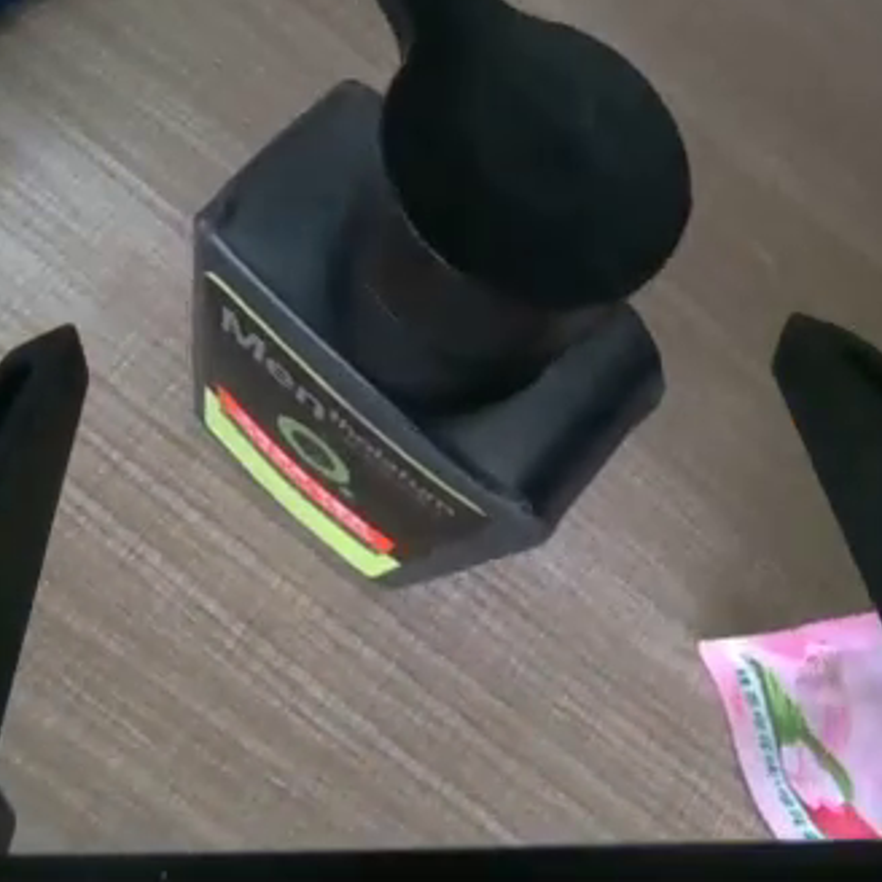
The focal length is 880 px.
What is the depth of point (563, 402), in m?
0.110
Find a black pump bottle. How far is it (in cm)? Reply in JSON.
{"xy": [442, 232], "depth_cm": 7.8}
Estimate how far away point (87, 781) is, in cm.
18.2
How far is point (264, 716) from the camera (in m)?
0.191
